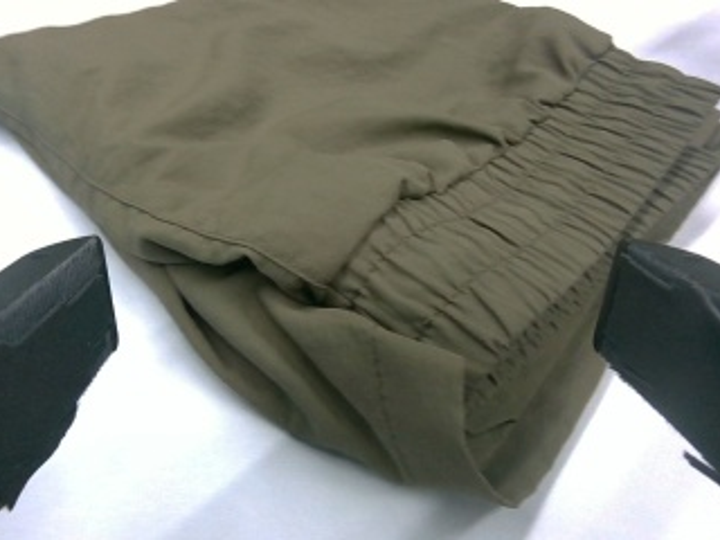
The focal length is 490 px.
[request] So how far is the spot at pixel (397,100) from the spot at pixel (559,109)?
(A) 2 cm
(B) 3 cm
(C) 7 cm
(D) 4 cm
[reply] (C)
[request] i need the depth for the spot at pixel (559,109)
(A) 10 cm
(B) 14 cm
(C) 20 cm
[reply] (C)
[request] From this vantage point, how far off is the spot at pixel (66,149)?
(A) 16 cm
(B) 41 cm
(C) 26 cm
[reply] (A)
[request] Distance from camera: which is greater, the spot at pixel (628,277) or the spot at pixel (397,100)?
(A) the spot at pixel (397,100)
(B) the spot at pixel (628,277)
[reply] (A)
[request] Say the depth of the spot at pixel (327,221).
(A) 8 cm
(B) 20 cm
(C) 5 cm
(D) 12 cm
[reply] (D)
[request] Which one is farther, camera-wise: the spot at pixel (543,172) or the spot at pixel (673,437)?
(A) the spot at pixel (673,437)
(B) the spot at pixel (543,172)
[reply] (B)
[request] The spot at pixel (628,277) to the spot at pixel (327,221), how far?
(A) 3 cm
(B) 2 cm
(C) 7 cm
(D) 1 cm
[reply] (C)
